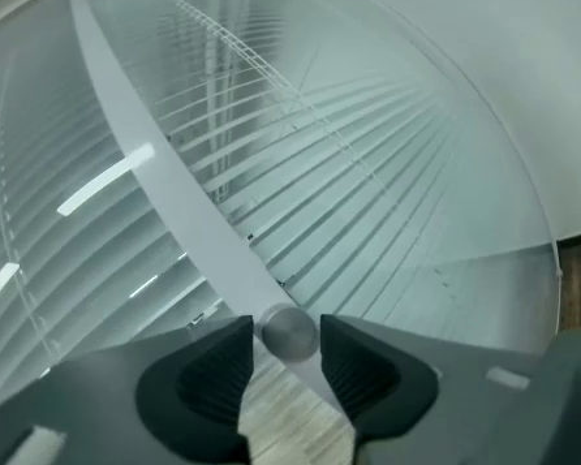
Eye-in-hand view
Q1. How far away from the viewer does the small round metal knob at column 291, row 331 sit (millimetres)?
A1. 106 millimetres

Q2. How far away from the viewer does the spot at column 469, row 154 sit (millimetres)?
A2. 288 millimetres

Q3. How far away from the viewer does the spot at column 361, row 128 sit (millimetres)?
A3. 206 millimetres

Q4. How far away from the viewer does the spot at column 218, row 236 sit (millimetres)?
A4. 105 millimetres

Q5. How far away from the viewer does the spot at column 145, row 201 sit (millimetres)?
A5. 113 millimetres

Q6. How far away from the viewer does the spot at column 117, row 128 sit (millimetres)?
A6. 100 millimetres

